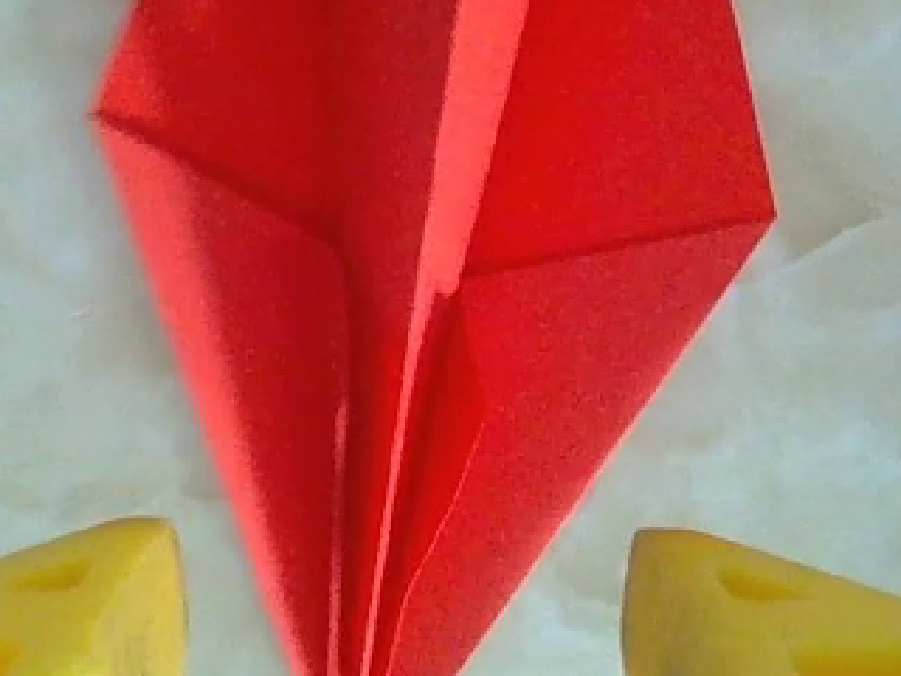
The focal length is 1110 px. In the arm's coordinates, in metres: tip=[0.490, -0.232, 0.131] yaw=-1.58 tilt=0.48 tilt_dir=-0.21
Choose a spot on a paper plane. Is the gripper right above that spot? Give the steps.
Paper plane: pixel (432, 221)
Spot straight below the gripper: (344, 382)
Offset right in the picture ≈ 0.013 m
Offset up in the picture ≈ 0.028 m
Picture right, in the arm's axes = (cos(yaw), sin(yaw)) = (cos(-1.58), sin(-1.58)) = (-0.009, -1.000)
Picture up, in the arm's axes = (-sin(yaw), cos(yaw)) = (1.000, -0.009)
Move = offset right * picture right + offset up * picture up = 0.013 * (-0.009, -1.000) + 0.028 * (1.000, -0.009) = (0.028, -0.013) m
New position = tip + move = (0.490, -0.232) + (0.028, -0.013) = (0.518, -0.245) m
Length of the move = sqrt(0.028^2 + (-0.013)^2) = 0.031 m
Lined up (within 0.02 m)? 0.031 >= 0.02, so no
